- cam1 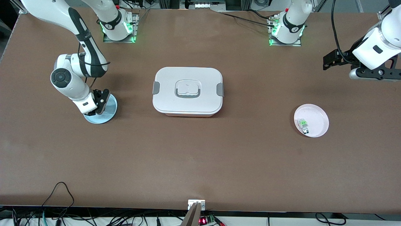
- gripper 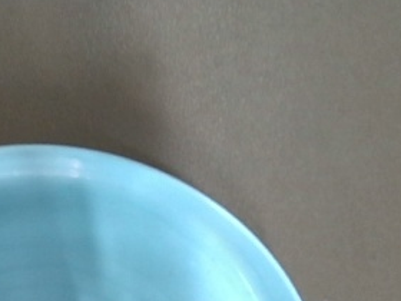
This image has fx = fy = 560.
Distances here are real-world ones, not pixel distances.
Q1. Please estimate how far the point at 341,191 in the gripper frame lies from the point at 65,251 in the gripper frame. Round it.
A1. The distance separating the point at 341,191 in the gripper frame and the point at 65,251 in the gripper frame is roughly 9 cm.

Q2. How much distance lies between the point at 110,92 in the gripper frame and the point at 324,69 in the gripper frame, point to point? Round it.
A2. Measured in 3D, the distance from the point at 110,92 in the gripper frame to the point at 324,69 in the gripper frame is 7 cm.

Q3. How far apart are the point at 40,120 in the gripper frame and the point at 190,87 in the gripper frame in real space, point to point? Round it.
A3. A string stretched from the point at 40,120 in the gripper frame to the point at 190,87 in the gripper frame would measure 5 cm.

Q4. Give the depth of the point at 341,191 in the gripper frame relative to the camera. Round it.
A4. The distance between the lens and the point at 341,191 in the gripper frame is 19 cm.

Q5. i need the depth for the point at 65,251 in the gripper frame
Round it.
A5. The range from the camera to the point at 65,251 in the gripper frame is 17 cm.

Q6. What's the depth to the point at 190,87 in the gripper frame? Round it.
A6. The depth of the point at 190,87 in the gripper frame is 18 cm.

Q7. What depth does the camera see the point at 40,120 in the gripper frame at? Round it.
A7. The distance between the lens and the point at 40,120 in the gripper frame is 17 cm.

